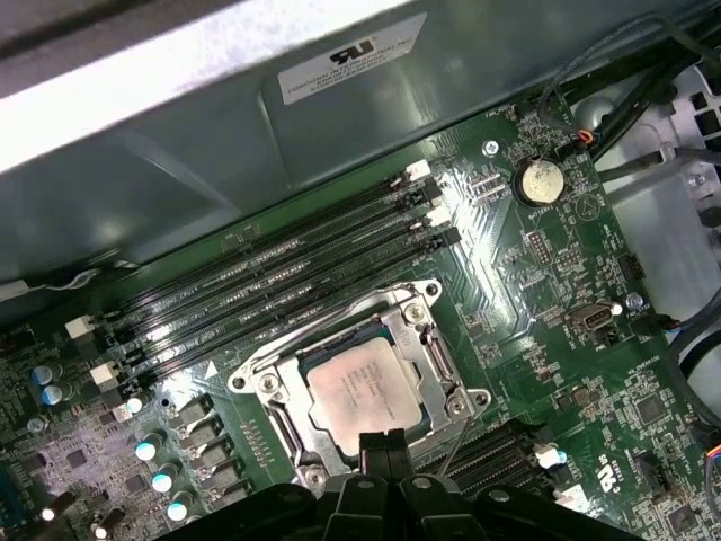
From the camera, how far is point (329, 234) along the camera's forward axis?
19.4cm

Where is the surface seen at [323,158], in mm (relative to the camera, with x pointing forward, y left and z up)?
(157, 12, 41)

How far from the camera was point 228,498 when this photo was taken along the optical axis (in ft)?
0.62

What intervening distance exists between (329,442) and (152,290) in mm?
99

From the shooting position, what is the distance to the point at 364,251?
0.20 metres

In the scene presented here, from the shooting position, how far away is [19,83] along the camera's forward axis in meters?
0.04

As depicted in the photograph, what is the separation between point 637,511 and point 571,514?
0.540 ft

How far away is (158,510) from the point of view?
7.54 inches

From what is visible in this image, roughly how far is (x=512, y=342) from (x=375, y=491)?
0.12 meters

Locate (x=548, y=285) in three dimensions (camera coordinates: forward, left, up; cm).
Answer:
(20.8, -8.9, -0.5)

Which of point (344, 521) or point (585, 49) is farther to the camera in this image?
point (585, 49)

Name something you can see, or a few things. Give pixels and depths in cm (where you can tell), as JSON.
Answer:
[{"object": "cpu cover", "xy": [339, 333], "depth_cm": 19.2}, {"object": "green motherboard", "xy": [564, 258], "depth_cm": 20.9}, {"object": "thin wire lever", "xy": [452, 450]}, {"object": "case wall", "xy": [227, 145], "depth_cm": 10.4}]

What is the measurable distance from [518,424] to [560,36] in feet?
0.52

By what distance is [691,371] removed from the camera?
0.22 meters

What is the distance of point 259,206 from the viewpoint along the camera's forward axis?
0.18 m

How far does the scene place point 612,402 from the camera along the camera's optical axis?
213mm

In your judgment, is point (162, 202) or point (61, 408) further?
point (61, 408)

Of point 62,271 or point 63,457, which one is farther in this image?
point 63,457
